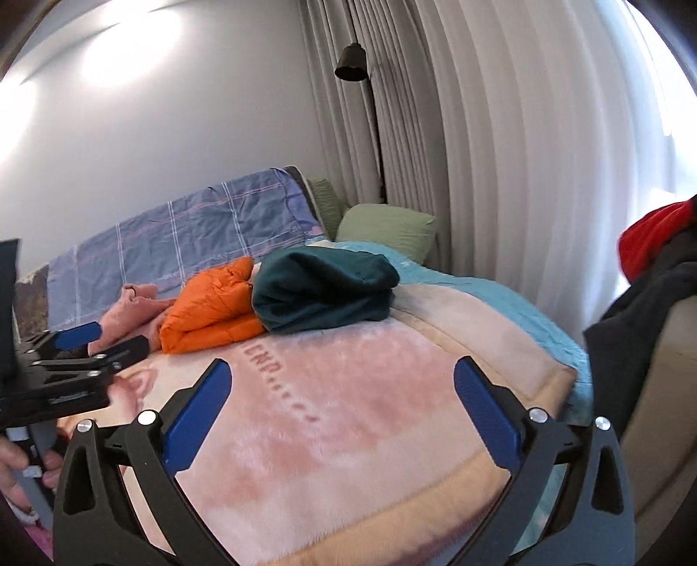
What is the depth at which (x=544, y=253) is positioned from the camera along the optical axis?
2.170ft

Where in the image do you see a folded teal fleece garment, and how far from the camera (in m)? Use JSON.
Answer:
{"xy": [322, 296], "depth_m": 0.390}

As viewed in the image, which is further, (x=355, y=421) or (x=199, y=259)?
(x=199, y=259)

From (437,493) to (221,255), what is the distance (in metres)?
1.152

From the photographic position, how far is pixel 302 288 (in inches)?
14.95

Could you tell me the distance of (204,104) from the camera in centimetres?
111.4

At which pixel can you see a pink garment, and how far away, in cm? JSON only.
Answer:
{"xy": [126, 314], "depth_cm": 42.7}

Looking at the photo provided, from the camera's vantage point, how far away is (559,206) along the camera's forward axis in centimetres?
56.0

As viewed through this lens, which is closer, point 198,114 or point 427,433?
point 427,433

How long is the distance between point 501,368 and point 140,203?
159.8cm

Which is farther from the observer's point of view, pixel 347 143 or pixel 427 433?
pixel 347 143

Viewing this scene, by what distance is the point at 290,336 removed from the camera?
1.169 ft

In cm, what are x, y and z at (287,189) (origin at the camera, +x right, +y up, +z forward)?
(-29.4, 48.2, 125.5)

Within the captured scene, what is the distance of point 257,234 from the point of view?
3.774ft

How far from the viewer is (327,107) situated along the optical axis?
4.483 ft

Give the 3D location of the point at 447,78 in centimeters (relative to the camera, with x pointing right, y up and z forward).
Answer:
(36.8, 75.3, 69.7)

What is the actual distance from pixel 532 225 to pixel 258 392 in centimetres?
85.4

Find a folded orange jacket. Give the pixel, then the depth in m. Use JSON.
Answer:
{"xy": [214, 309], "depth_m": 0.413}

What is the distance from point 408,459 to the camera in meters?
0.183

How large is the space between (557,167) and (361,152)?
974 mm

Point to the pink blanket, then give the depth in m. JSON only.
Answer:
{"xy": [348, 413], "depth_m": 0.233}
